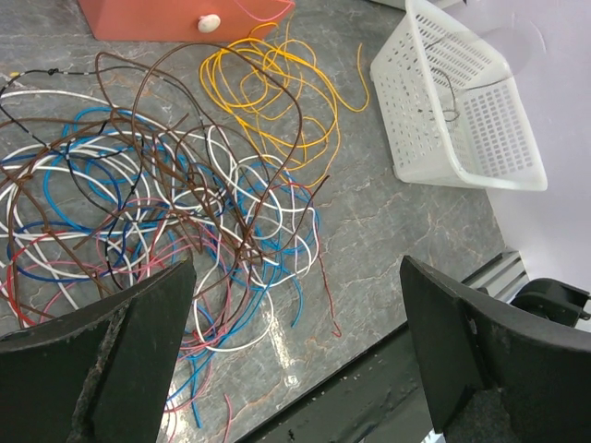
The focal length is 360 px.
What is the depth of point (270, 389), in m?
0.310
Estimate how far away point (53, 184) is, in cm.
24.6
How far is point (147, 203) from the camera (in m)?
0.281
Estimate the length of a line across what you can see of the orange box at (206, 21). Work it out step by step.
Physical size: about 18.4 cm
Opposite edges: (88, 21), (280, 21)
Size in the image = 280 - 88 = 192 px
